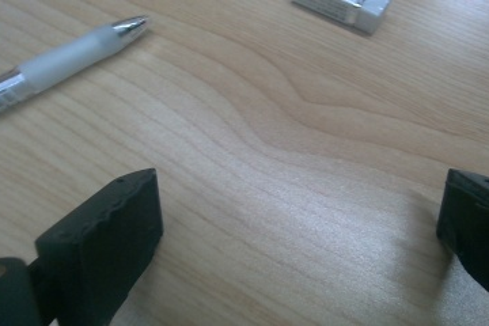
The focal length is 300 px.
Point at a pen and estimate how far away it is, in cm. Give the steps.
Position in the image: (52, 67)
Edges: (56, 48), (69, 74)
Span in pixels = √((69 - 56)² + (74 - 48)²) = 29 px
True span ≈ 1.2 cm
Depth = focal length × true span / span in pixels = 300 × 1.2 / 29 = 12.4 cm
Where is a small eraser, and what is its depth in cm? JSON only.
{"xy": [360, 14], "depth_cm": 12.9}
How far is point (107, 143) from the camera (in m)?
0.11
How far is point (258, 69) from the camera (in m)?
0.13
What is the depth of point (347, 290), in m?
0.09
